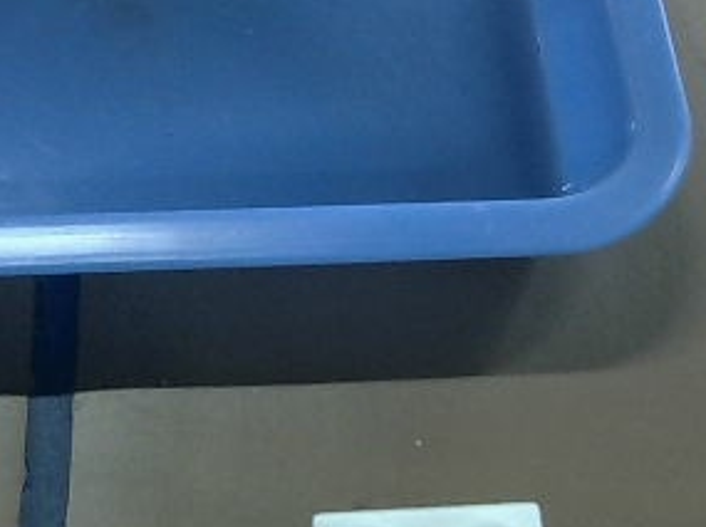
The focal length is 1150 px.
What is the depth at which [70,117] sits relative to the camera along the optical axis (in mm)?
294

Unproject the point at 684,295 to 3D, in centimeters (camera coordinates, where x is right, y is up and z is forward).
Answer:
(8.1, -0.8, 28.0)

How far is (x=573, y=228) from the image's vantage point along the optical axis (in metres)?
0.249

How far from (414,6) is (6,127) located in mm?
113

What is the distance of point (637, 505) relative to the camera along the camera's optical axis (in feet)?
0.832

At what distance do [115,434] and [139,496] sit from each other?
16mm

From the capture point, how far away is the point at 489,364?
268 mm

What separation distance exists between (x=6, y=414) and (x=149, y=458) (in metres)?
0.034

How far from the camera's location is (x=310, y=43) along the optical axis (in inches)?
12.17

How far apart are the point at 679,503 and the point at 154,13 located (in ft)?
0.600

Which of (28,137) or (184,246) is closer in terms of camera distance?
(184,246)

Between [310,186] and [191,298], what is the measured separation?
0.042 meters

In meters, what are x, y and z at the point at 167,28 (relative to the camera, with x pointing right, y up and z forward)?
(-0.049, 0.063, 0.309)

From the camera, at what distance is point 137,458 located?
25.3 cm

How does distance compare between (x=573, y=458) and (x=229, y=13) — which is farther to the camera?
(x=229, y=13)

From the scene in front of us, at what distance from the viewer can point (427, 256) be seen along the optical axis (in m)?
0.244

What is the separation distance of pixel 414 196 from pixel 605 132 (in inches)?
1.92

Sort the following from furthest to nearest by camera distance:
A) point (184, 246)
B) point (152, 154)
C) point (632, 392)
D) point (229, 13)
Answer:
point (229, 13) → point (152, 154) → point (632, 392) → point (184, 246)

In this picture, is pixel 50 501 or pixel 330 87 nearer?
pixel 50 501

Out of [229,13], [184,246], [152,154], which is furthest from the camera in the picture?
[229,13]

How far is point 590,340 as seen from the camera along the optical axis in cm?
27.3

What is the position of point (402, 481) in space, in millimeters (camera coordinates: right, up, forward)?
(11, -48, 254)

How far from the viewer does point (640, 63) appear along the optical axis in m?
0.272
